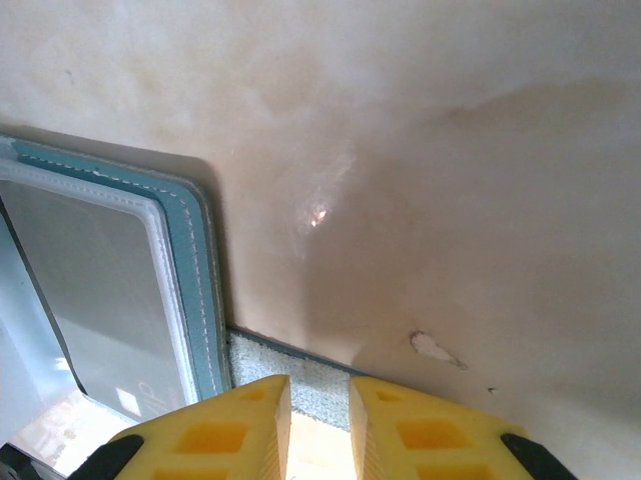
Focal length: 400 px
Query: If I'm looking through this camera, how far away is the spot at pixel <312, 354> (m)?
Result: ~0.093 m
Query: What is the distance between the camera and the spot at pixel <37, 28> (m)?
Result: ~0.080 m
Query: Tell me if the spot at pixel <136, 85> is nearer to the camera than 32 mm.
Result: No
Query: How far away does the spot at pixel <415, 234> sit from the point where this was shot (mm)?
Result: ~67 mm
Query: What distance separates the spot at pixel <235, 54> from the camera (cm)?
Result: ~6.4 cm
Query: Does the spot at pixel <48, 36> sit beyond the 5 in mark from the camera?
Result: No
